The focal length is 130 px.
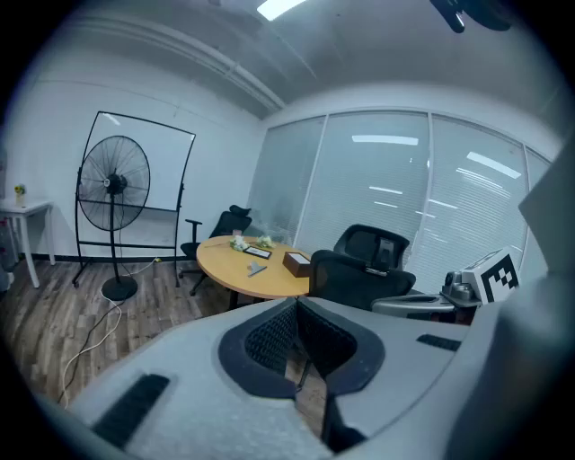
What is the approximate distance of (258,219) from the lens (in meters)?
1.930

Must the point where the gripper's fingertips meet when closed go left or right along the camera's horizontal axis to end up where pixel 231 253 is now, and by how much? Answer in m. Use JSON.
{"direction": "left", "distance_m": 0.418}

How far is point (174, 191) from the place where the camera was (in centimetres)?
118.5

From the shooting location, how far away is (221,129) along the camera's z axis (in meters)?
1.596

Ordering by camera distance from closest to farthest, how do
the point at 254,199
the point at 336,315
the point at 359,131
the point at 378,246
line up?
the point at 336,315 < the point at 378,246 < the point at 359,131 < the point at 254,199

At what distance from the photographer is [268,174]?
6.101 ft

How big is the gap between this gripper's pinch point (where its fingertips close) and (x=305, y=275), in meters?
0.768

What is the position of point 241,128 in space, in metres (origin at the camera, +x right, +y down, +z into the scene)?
(-0.788, -1.620, 1.796)

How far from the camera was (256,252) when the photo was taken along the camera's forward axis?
1.018m

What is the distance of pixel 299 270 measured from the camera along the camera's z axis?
0.809 m

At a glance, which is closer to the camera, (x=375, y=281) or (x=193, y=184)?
(x=375, y=281)

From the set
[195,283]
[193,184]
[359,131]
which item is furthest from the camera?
[193,184]

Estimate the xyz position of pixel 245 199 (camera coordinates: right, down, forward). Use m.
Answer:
(-0.751, -0.526, 2.169)

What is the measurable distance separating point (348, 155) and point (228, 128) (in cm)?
177.5

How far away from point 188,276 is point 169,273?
0.257 m

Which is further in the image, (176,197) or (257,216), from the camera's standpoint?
(257,216)

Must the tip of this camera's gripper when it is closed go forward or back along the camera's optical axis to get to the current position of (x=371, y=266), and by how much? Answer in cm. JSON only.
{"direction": "forward", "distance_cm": 37.1}

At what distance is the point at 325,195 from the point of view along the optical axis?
131.4cm

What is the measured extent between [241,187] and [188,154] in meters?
0.965

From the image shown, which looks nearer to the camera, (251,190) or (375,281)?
(375,281)

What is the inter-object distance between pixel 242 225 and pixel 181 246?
81.6 cm

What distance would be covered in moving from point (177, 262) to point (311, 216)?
6.624 ft

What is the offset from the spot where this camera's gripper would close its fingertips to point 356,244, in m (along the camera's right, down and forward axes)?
(0.278, 0.009, 0.448)

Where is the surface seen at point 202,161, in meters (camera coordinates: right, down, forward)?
(-1.211, -0.954, 1.557)

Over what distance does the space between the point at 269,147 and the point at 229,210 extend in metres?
1.156

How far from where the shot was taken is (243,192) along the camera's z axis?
210.9 centimetres

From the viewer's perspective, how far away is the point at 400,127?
86.0cm
